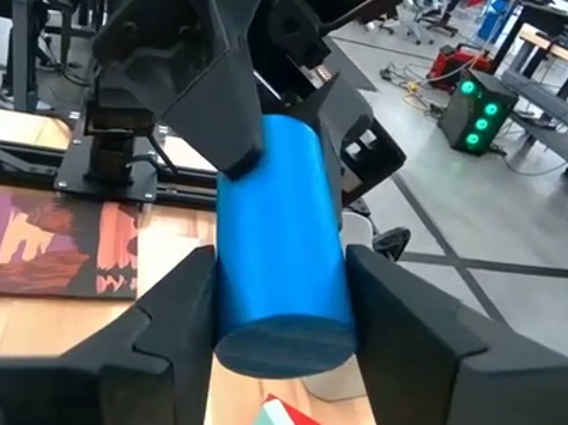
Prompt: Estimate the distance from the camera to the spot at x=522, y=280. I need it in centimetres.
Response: About 238 cm.

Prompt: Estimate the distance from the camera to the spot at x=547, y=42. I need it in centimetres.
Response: About 341 cm.

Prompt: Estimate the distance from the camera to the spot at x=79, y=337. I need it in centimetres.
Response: About 41 cm.

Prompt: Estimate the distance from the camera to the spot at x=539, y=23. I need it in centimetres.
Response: About 366 cm.

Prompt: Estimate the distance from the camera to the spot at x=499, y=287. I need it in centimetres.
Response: About 227 cm.

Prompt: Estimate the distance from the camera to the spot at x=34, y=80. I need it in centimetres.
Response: About 176 cm.

